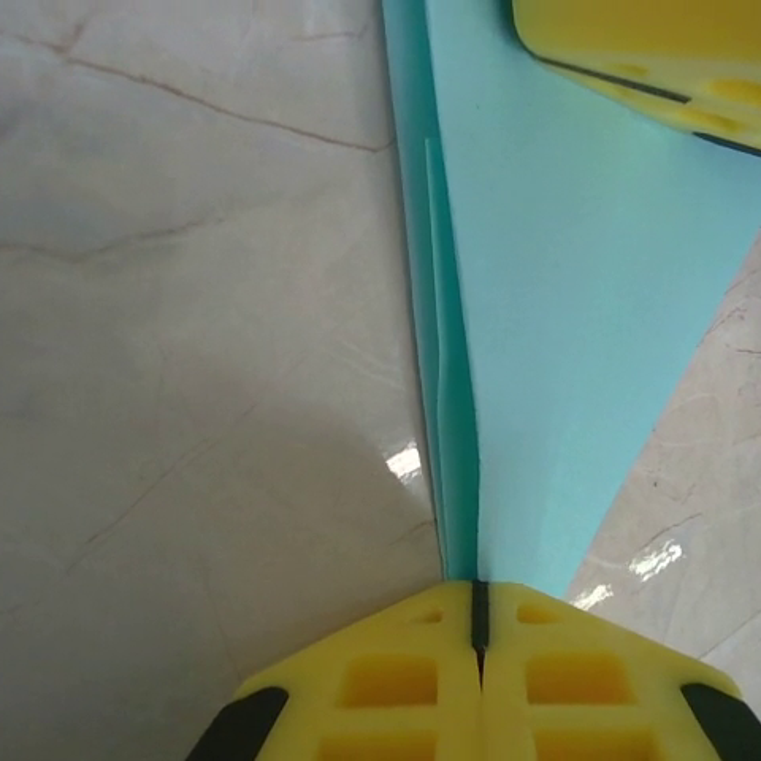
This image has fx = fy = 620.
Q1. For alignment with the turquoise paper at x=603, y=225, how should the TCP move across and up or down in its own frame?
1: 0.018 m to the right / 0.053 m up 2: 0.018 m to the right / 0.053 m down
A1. 1

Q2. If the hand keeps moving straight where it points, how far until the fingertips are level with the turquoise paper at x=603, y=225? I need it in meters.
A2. 0.026 m

